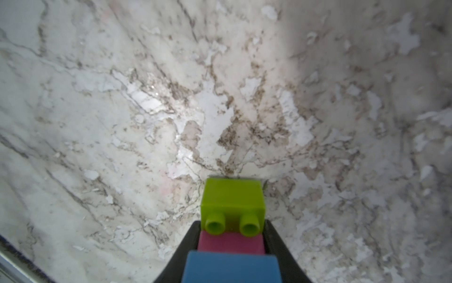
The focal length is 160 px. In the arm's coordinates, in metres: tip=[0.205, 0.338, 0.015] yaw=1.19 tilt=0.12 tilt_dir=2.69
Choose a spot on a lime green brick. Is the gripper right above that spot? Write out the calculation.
Lime green brick: at (233, 204)
Where the gripper would land: (228, 217)
Error right in the image ~ 0.003 m
Error up in the image ~ 0.026 m
Image right, in the arm's axes = (cos(yaw), sin(yaw)) = (cos(1.19), sin(1.19)) = (0.372, 0.928)
Image up, in the arm's axes = (-sin(yaw), cos(yaw)) = (-0.928, 0.372)
Move = error right * image right + error up * image up = 0.003 * (0.372, 0.928) + 0.026 * (-0.928, 0.372) = (-0.023, 0.012) m
Target = tip + move = (0.205, 0.338) + (-0.023, 0.012) = (0.182, 0.350) m
Distance to move = sqrt((-0.023)**2 + 0.012**2) = 0.026 m
Lined up (within 0.02 m)? 0.026 >= 0.02, so no
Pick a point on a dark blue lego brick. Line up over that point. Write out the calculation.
Dark blue lego brick: at (217, 267)
Where the gripper would land: (228, 217)
Error right in the image ~ -0.004 m
Error up in the image ~ 0.020 m (measured parallel to the ground, though from here the point appears below the landing spot)
Image right, in the arm's axes = (cos(yaw), sin(yaw)) = (cos(1.19), sin(1.19)) = (0.372, 0.928)
Image up, in the arm's axes = (-sin(yaw), cos(yaw)) = (-0.928, 0.372)
Move = error right * image right + error up * image up = -0.004 * (0.372, 0.928) + 0.020 * (-0.928, 0.372) = (-0.020, 0.004) m
Target = tip + move = (0.205, 0.338) + (-0.020, 0.004) = (0.185, 0.342) m
Distance to move = sqrt((-0.020)**2 + 0.004**2) = 0.02040 m
Lined up to begin with (within 0.02 m)? 0.02040 >= 0.02, so no
